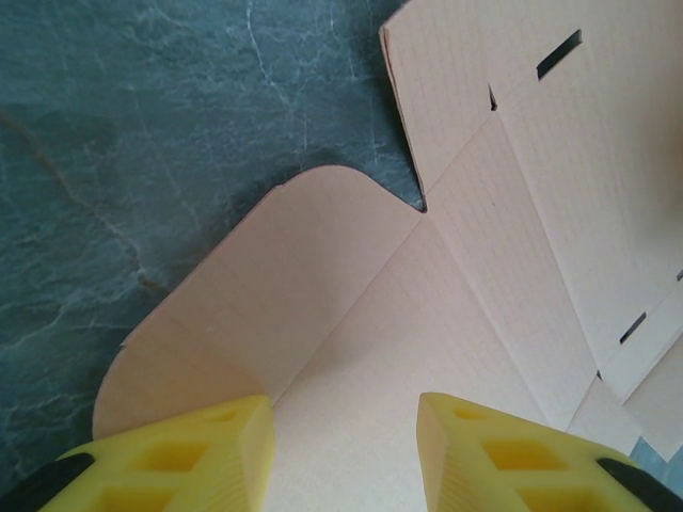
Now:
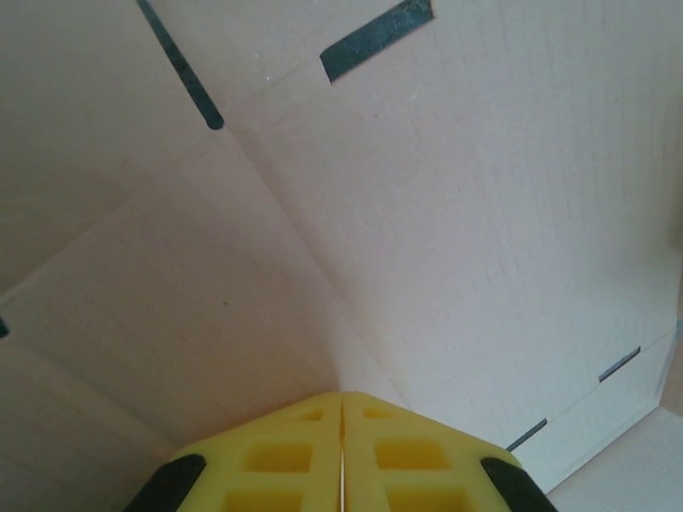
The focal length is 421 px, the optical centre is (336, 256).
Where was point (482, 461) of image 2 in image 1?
on the gripper
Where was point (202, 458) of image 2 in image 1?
on the gripper
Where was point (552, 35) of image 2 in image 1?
out of view
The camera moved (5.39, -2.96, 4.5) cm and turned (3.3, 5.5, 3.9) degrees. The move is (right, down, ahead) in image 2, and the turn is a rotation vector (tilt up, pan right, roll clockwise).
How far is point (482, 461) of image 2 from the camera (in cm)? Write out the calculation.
Match in image 1: it moves with the camera, so can't triangulate
Depth ≈ 6.3 cm
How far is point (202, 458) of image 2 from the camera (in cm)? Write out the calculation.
Match in image 1: it moves with the camera, so can't triangulate
Depth ≈ 6.3 cm
